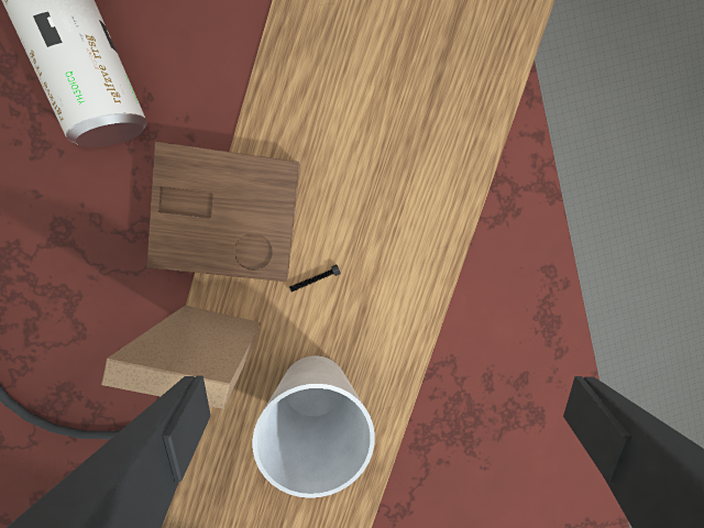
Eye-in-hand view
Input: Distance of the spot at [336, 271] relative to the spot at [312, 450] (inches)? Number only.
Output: 5.7
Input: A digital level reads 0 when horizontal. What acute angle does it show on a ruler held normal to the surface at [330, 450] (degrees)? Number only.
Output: 9
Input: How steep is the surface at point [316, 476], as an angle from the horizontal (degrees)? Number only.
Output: 81
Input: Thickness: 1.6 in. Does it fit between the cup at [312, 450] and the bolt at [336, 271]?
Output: Yes
